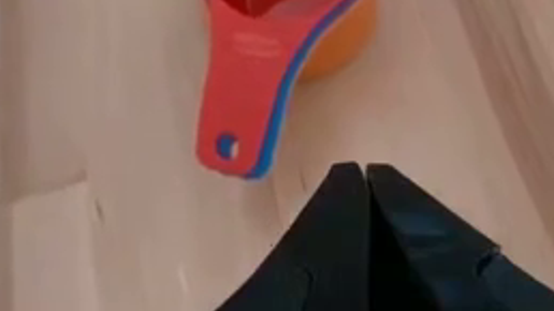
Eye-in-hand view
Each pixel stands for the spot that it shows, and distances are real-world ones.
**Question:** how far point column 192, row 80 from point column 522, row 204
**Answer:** 17.5 cm

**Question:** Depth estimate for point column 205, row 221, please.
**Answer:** 33.9 cm

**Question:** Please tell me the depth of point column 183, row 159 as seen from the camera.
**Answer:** 35.2 cm

